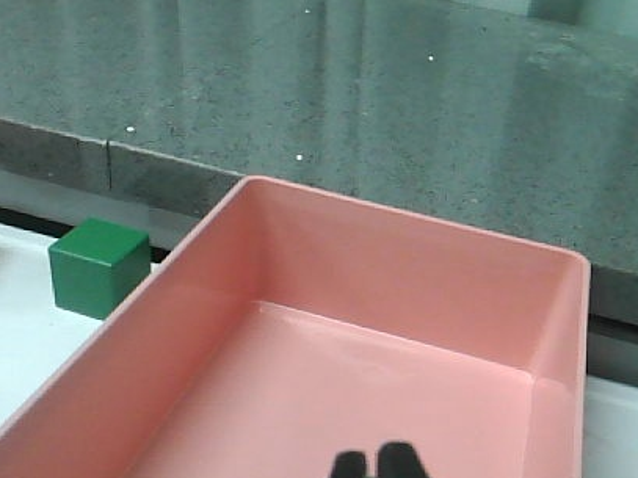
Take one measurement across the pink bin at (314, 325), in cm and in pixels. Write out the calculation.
Real size ≈ 25.3 cm
Edge pixels: (5, 425), (580, 449)
Size in the image = sqrt((580 - 5)^2 + (449 - 425)^2) = 576 px
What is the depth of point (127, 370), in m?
0.407
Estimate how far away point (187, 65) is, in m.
0.712
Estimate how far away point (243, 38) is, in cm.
79.7
